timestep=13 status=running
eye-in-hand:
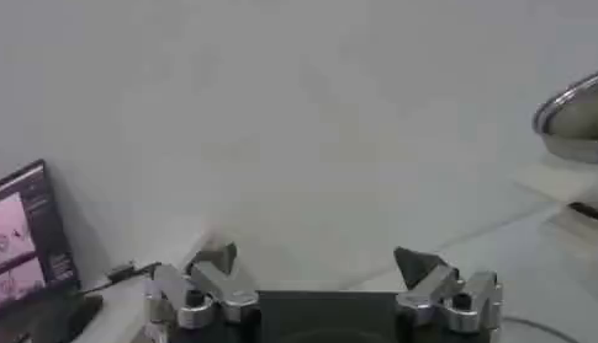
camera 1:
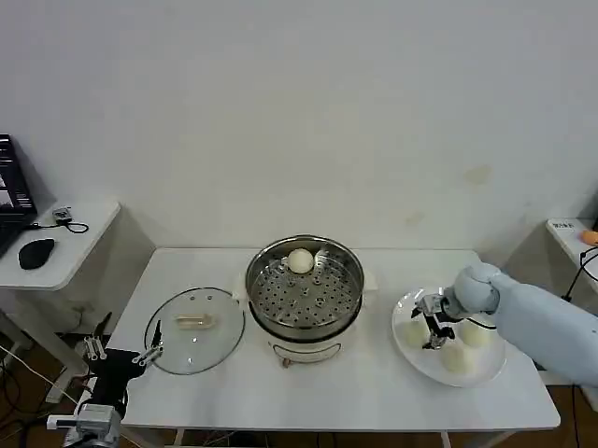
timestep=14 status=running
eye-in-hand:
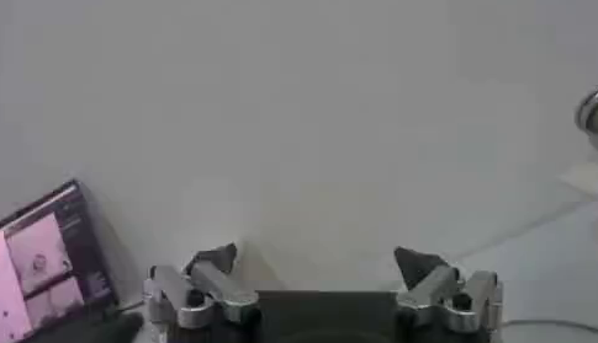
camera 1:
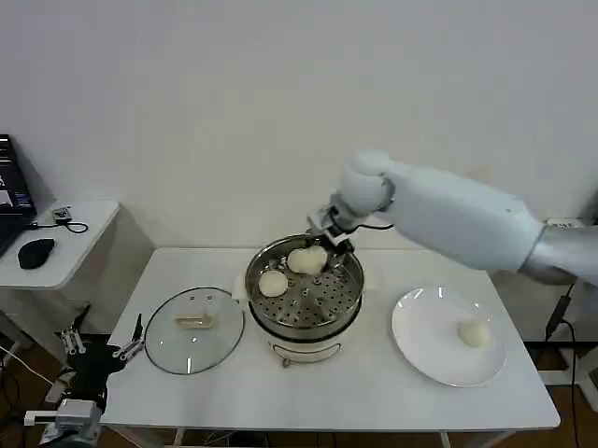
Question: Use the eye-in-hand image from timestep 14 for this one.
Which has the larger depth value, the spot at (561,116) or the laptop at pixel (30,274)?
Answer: The laptop at pixel (30,274)

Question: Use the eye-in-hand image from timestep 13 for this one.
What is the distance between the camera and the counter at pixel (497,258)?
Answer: About 62.1 centimetres

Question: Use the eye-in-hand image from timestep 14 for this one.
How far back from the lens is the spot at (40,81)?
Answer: About 76.4 centimetres

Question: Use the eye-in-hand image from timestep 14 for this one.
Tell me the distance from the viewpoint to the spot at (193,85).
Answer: About 71.5 centimetres

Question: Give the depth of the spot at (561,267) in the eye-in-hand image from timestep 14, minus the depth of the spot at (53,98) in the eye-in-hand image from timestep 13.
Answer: -18.7 centimetres

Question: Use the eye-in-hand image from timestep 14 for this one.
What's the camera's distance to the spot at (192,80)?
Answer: About 71.2 centimetres

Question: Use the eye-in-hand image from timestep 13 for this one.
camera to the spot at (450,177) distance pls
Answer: About 69.0 centimetres

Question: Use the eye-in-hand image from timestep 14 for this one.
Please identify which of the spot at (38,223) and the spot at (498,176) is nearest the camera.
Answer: The spot at (498,176)

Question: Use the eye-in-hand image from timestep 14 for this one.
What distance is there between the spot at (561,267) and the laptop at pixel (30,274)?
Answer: About 94.0 centimetres

